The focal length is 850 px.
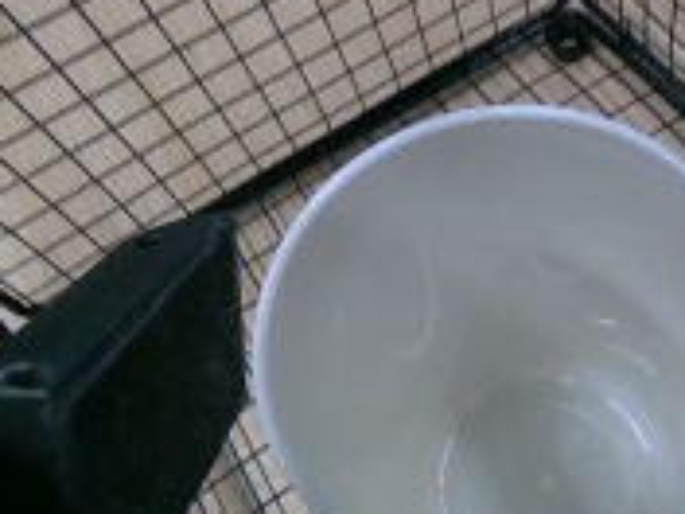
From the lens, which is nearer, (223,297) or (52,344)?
(52,344)

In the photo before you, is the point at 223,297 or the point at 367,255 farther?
the point at 367,255

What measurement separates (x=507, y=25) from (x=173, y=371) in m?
0.234

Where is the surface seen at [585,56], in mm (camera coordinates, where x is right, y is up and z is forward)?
(79, 65, 264)

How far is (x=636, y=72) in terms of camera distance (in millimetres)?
256

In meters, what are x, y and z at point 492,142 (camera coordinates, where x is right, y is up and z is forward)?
(0.025, 0.019, 0.137)

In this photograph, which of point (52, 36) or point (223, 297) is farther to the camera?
point (52, 36)

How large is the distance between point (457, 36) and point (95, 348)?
0.772ft

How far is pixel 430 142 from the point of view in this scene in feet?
0.443

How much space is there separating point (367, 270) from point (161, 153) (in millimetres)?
165

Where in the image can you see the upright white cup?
[515,336]

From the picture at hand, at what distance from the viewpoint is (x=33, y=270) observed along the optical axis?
0.286 m

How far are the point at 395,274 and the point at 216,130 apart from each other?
157mm

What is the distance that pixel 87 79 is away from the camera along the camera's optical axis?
1.052 feet

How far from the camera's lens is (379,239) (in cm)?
14.5

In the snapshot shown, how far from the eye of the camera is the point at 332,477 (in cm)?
12.4

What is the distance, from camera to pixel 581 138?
13.0 centimetres

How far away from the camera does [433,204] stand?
146 mm
